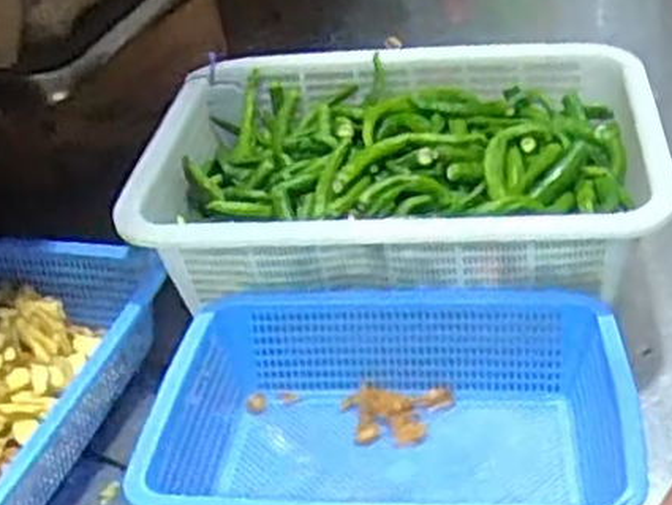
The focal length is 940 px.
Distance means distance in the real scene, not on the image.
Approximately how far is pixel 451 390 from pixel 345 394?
0.274 ft

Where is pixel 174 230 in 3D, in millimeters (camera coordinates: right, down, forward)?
(-119, -16, 710)

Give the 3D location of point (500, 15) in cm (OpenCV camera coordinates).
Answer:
(25.8, -37.0, 146.7)

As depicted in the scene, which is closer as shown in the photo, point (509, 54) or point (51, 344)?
point (51, 344)

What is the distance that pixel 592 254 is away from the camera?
68.6cm

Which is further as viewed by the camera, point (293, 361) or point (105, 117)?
point (105, 117)

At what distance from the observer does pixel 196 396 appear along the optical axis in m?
0.72

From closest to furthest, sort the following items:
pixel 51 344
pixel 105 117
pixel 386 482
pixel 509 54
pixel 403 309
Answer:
pixel 386 482, pixel 403 309, pixel 51 344, pixel 509 54, pixel 105 117

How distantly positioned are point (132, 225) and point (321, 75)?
0.29m

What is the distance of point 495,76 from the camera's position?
35.02 inches

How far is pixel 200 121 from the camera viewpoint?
3.075 ft

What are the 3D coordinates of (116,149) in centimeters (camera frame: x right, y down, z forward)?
(-26.1, -12.2, 115.5)

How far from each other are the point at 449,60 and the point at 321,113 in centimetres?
13.2

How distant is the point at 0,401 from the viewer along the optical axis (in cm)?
73.1

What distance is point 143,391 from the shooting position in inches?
31.09

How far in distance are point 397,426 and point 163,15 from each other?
54.3 cm

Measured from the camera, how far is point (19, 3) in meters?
0.95

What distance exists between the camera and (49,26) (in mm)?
992

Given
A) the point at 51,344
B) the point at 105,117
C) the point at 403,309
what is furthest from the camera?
the point at 105,117

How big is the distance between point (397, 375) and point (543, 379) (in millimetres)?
112

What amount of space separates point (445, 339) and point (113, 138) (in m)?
0.57

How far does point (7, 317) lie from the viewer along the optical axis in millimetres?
789

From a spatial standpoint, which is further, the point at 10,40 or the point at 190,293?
the point at 10,40
